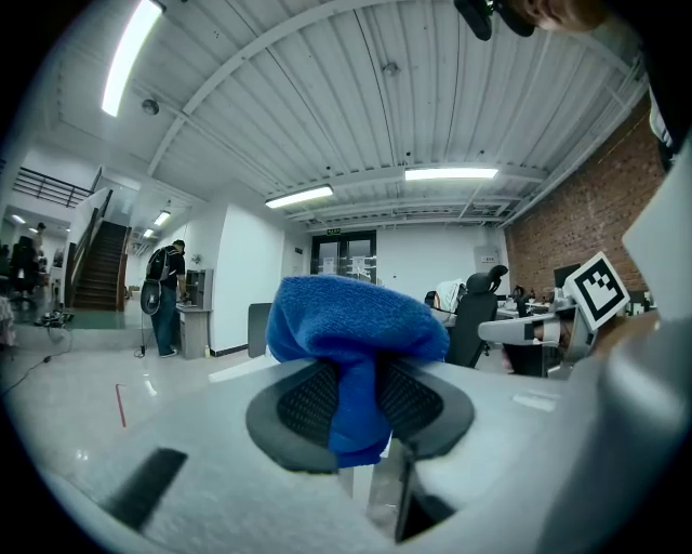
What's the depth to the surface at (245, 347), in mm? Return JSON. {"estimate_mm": 2452}
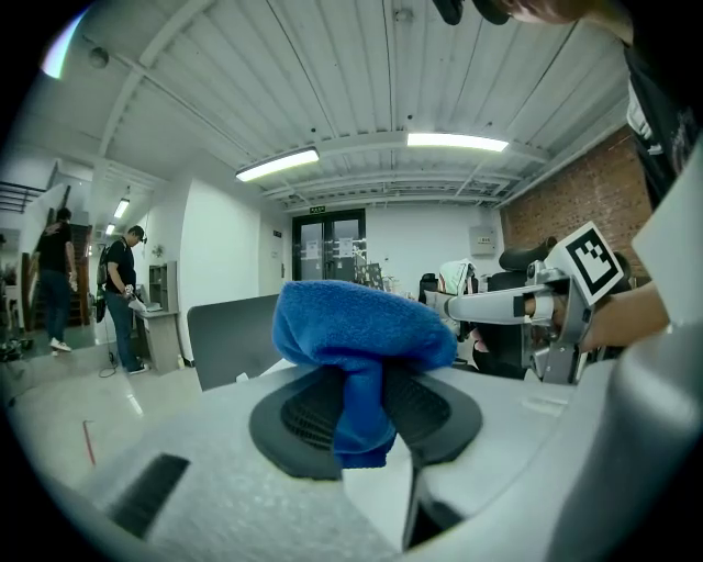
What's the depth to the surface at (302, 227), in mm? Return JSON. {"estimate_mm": 4036}
